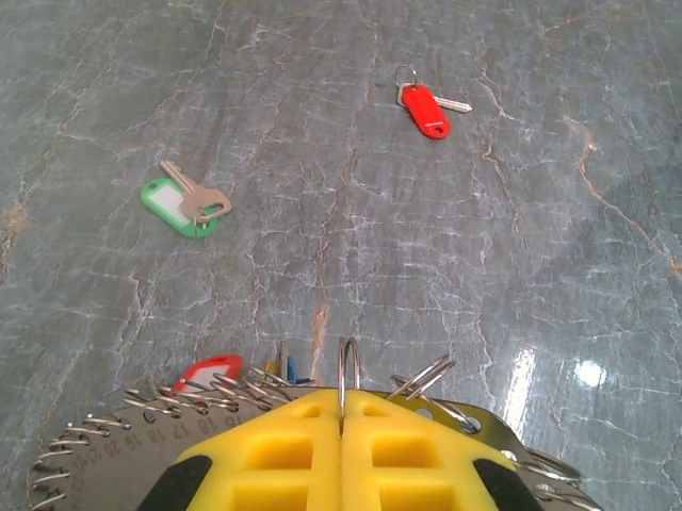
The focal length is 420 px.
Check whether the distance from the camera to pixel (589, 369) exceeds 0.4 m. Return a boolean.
false
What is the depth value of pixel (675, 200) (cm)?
about 27.5 cm
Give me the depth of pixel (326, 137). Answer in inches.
about 10.6 in
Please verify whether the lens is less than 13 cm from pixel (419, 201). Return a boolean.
false
